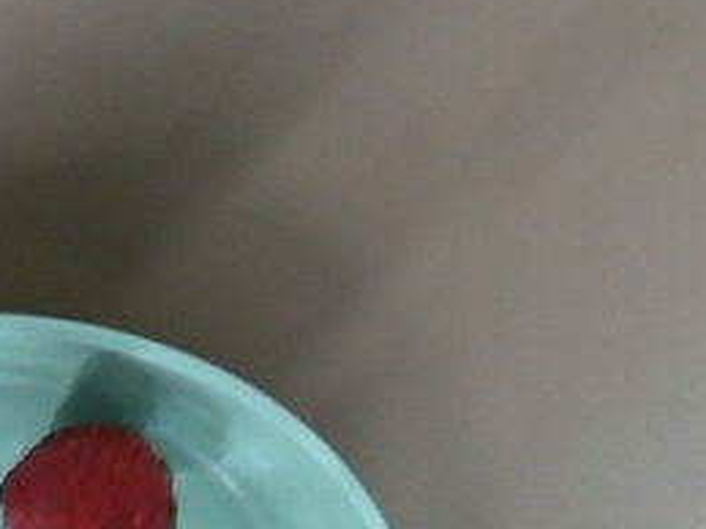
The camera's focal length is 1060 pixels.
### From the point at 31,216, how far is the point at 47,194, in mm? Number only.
5

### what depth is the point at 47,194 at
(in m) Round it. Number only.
0.19

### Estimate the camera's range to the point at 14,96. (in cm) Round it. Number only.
19

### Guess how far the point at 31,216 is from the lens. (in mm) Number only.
193

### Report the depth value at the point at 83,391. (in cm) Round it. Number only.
20

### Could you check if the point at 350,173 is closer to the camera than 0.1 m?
no

